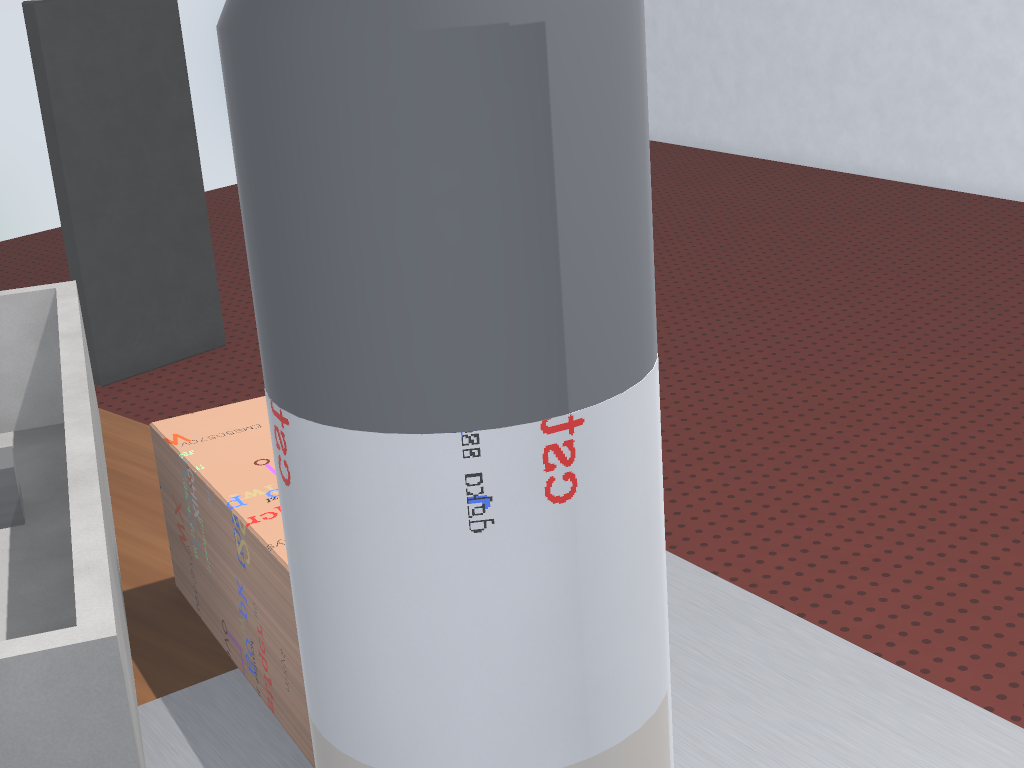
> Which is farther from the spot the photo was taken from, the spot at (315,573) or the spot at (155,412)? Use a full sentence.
Checking the spot at (315,573) against the spot at (155,412), the farther from the camera turns out to be the spot at (155,412).
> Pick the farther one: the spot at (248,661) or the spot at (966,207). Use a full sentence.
Out of the spot at (248,661) and the spot at (966,207), the one further from the camera is the spot at (966,207).
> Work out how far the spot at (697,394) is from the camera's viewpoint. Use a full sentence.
Along the camera's viewing axis, the spot at (697,394) is 3.0 meters out.
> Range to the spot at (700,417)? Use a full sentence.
Seen from the camera, the spot at (700,417) lies at a depth of 2.9 meters.
